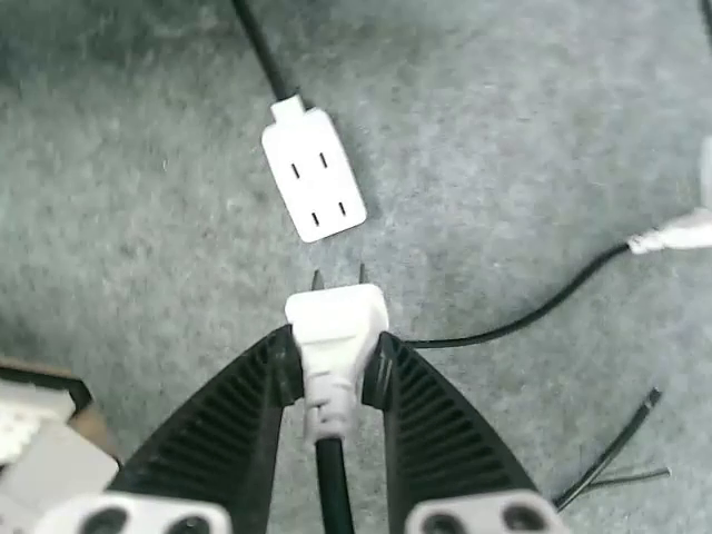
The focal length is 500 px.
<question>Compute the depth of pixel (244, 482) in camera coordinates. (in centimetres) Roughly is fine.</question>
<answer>Approximately 8 centimetres</answer>
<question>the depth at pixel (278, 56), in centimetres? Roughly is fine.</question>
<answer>Approximately 21 centimetres</answer>
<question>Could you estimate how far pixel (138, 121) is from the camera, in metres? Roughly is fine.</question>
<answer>Approximately 0.21 metres</answer>
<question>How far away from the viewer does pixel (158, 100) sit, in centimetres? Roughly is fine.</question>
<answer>Approximately 21 centimetres</answer>
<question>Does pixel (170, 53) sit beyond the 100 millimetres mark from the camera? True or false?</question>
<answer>True</answer>
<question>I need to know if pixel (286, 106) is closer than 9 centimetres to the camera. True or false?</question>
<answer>False</answer>
